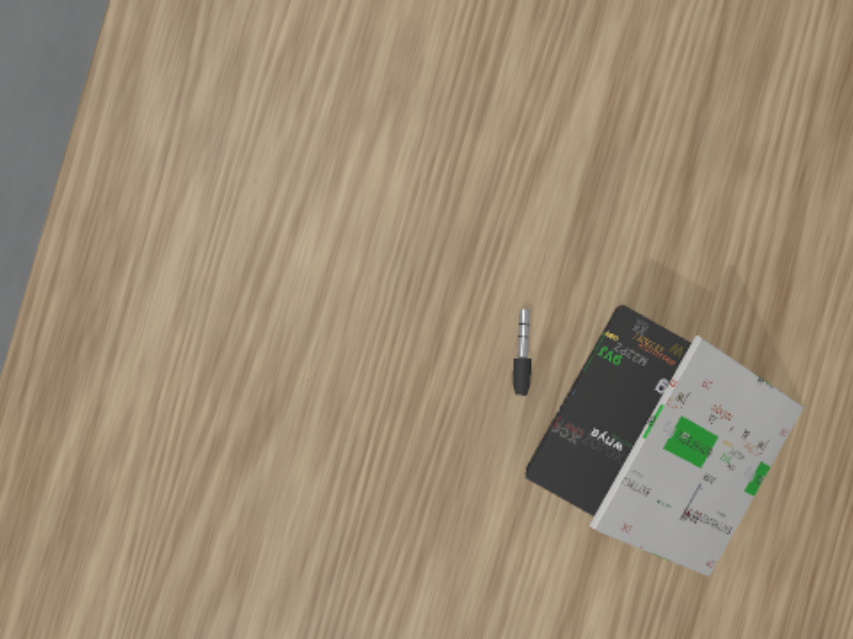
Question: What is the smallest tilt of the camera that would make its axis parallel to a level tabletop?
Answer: Approx. 84°.

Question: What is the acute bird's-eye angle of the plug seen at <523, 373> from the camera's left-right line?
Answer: Approx. 87°.

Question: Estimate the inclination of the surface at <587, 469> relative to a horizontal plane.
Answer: Approx. 0°.

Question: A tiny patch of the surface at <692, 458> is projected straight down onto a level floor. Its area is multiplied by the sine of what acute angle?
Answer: Approx. 44°.

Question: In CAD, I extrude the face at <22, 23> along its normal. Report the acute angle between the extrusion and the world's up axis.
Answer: Approx. 90°.

